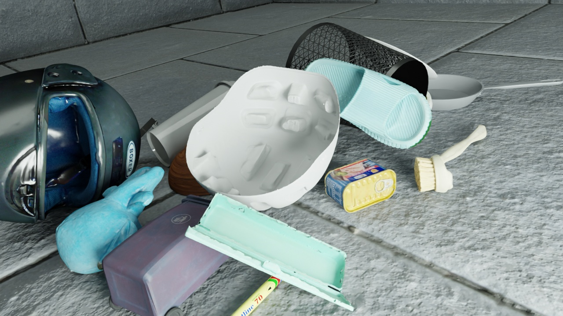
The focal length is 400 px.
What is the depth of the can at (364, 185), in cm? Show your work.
Opposite edges: (328, 195), (393, 171)
Physical span across the line of sight ≈ 11.2 cm
Span in the image = √((393 − 328)² + (195 − 171)²) = 69 px
Distance from the camera = focal length × physical span / span in the image = 400 × 11.2 / 69 = 64.9 cm
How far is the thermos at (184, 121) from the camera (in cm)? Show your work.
Opposite edges: (234, 81), (164, 165)
Physical span across the line of sight ≈ 23.8 cm
Span in the image = √((234 − 164)² + (165 − 81)²) = 109 px
Distance from the camera = focal length × physical span / span in the image = 400 × 23.8 / 109 = 87.3 cm
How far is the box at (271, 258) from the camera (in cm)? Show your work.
Opposite edges: (185, 231), (353, 308)
Physical span across the line of sight ≈ 21.2 cm
Span in the image = √((353 − 185)² + (308 − 231)²) = 185 px
Distance from the camera = focal length × physical span / span in the image = 400 × 21.2 / 185 = 45.8 cm
